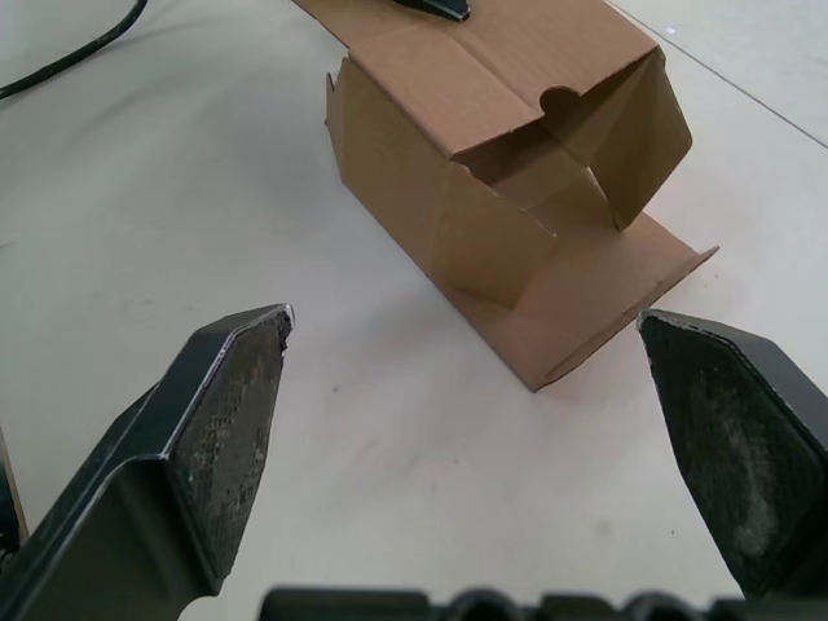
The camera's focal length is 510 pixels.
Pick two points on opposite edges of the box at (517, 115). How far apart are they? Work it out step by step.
True span ~ 13.1 cm
Edges: (384, 225), (629, 24)
Span in the image = sqrt((629 - 384)**2 + (225 - 24)**2) = 317 px
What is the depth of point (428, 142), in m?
0.170
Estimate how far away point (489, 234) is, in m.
0.181
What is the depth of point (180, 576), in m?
0.065
